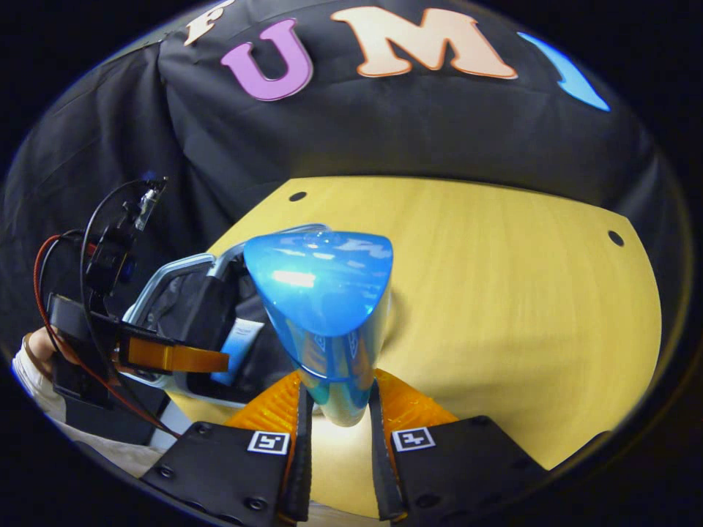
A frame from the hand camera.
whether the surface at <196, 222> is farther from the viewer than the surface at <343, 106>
yep
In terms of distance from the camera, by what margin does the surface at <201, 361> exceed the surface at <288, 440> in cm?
16cm
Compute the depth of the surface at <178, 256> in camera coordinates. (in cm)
76cm
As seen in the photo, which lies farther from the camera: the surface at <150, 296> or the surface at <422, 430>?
the surface at <150, 296>
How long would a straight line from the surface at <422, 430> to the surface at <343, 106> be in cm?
66cm
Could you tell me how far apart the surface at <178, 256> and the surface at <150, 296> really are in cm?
47cm
